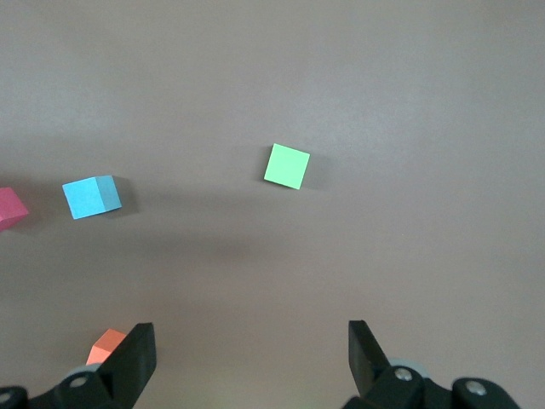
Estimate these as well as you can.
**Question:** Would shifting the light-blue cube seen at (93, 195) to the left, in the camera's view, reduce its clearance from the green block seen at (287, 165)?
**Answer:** no

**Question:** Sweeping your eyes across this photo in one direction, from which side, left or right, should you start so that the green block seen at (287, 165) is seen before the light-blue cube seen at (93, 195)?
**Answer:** right

